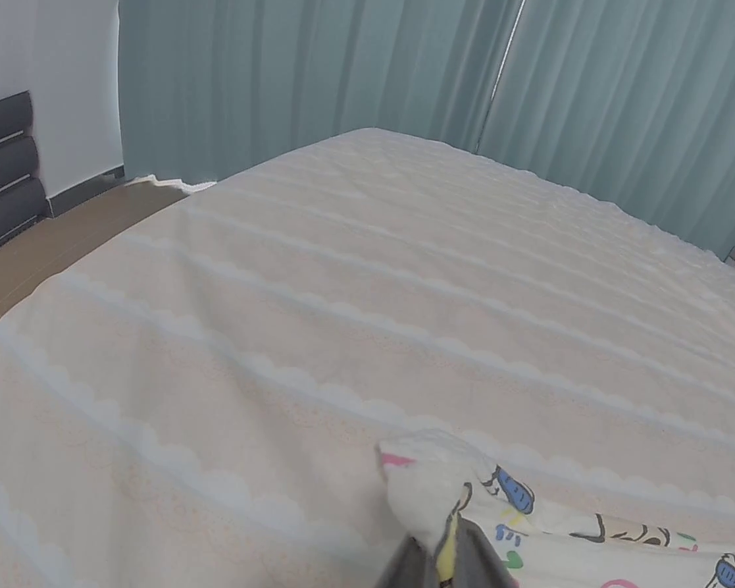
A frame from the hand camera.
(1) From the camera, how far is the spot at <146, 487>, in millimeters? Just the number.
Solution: 137
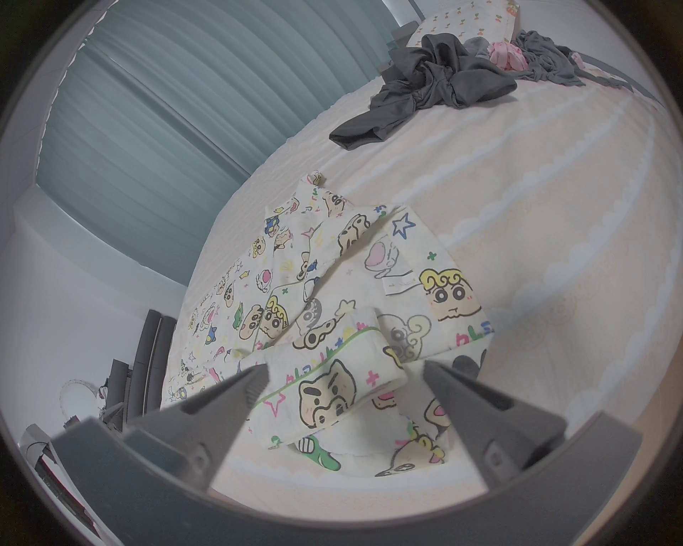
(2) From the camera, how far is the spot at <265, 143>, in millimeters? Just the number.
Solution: 1142
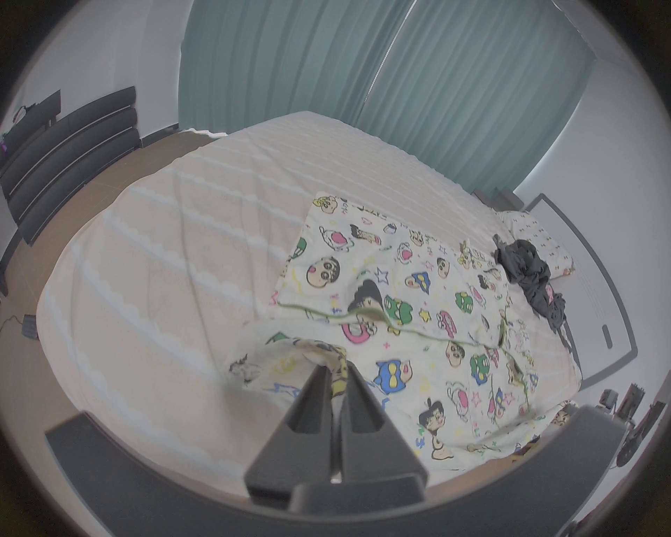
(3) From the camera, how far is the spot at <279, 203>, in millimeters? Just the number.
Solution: 287
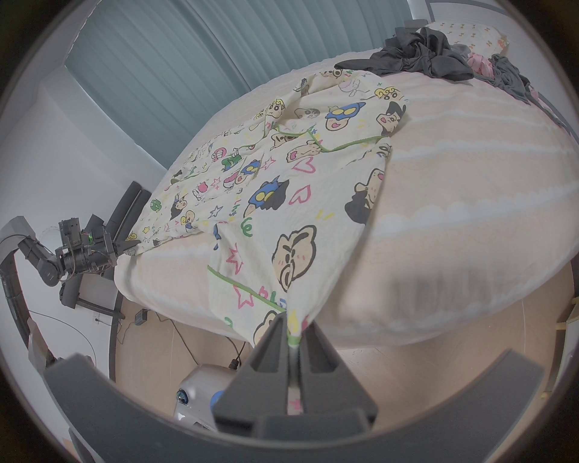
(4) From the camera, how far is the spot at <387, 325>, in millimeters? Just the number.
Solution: 87
